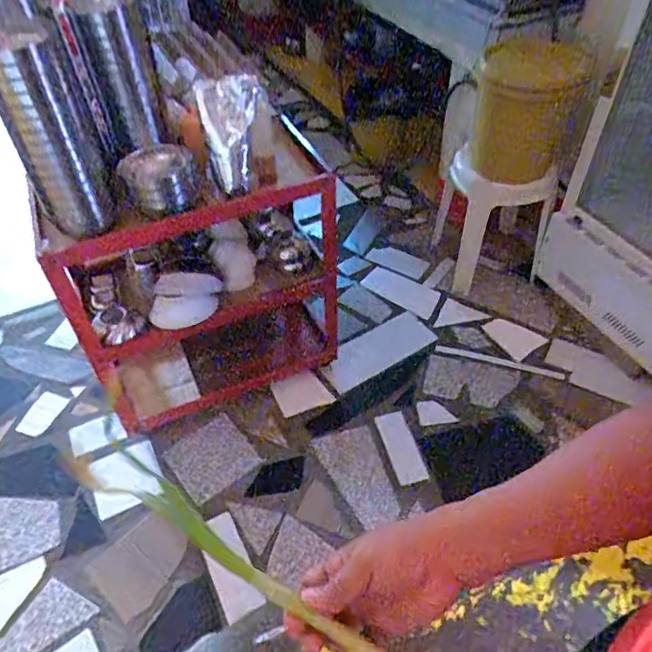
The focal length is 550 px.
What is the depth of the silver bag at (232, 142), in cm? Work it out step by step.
Opposite edges: (223, 76), (248, 191)
True size ≈ 25.5 cm
Size in the image = √((248 − 223)² + (191 − 76)²) = 118 px
Distance = focal length × true size ÷ size in the image = 550 × 25.5 ÷ 118 = 118.9 cm
